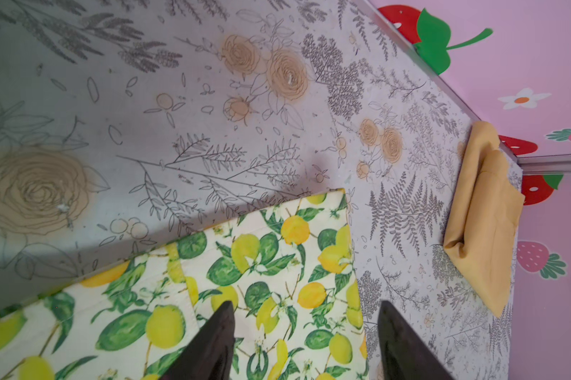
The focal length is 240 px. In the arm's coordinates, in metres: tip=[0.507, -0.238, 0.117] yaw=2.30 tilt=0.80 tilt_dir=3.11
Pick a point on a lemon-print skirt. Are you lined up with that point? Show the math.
Lemon-print skirt: at (111, 328)
Spot straight below the gripper: (234, 258)
Gap right in the picture ≈ -0.067 m
Gap up in the picture ≈ -0.026 m
Picture right, in the arm's axes = (cos(yaw), sin(yaw)) = (cos(2.30), sin(2.30)) = (-0.666, 0.746)
Picture up, in the arm's axes = (-sin(yaw), cos(yaw)) = (-0.746, -0.666)
Move = gap right · picture right + gap up · picture up = -0.067 · (-0.666, 0.746) + (-0.026) · (-0.746, -0.666) = (0.064, -0.033) m
Goal = tip + move = (0.507, -0.238) + (0.064, -0.033) = (0.571, -0.271) m
Length of the move = √(0.064² + (-0.033)²) = 0.072 m
Lined up (within 0.02 m)? 0.072 ≥ 0.02, so no
